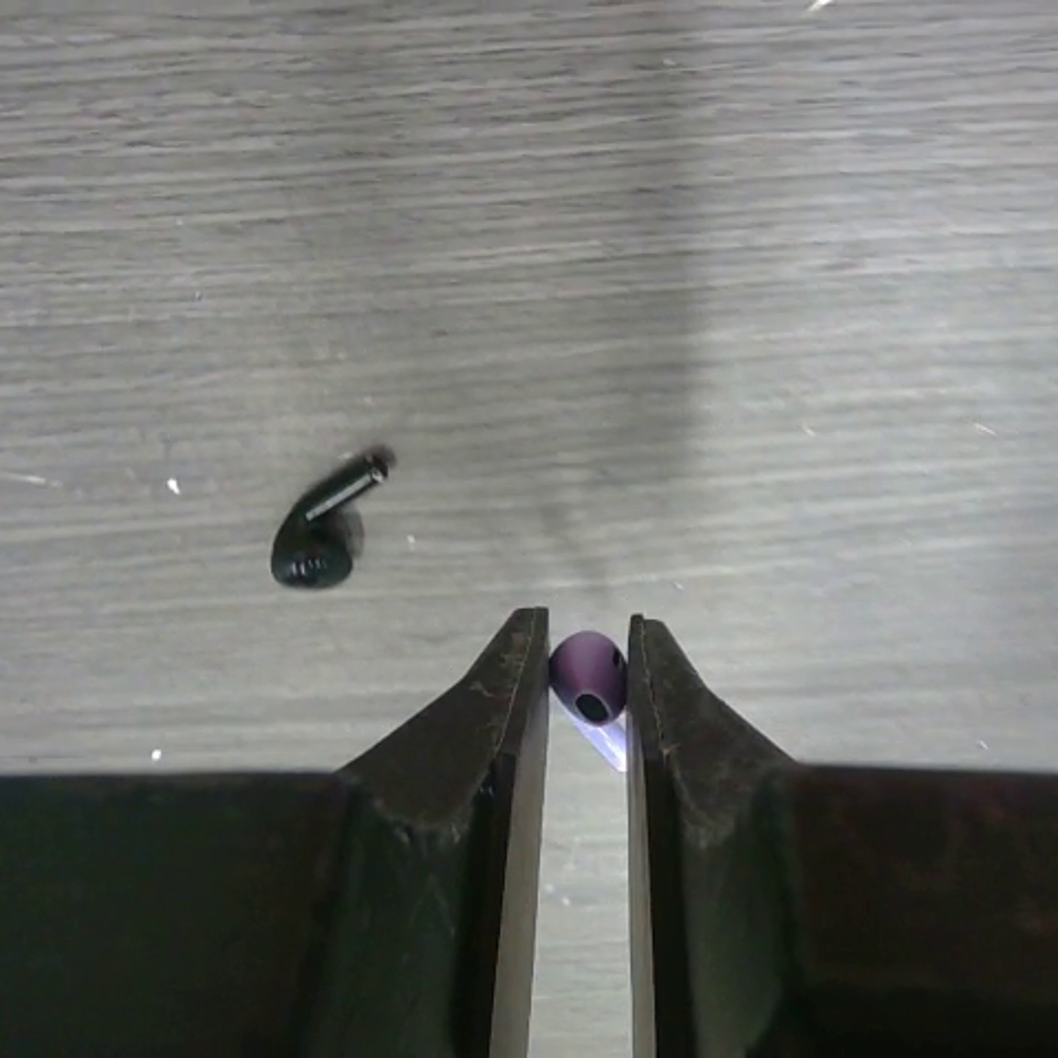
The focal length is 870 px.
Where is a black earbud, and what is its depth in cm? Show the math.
Position in the image: (311, 556)
Edges: (300, 587), (348, 464)
Size in the image = sqrt((348 - 300)^2 + (587 - 464)^2) = 132 px
Real size ≈ 2.7 cm
Distance = focal length * real size / size in the image = 870 * 2.7 / 132 = 17.8 cm
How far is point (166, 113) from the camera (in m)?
0.145
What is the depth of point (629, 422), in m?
0.170
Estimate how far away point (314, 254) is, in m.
0.155
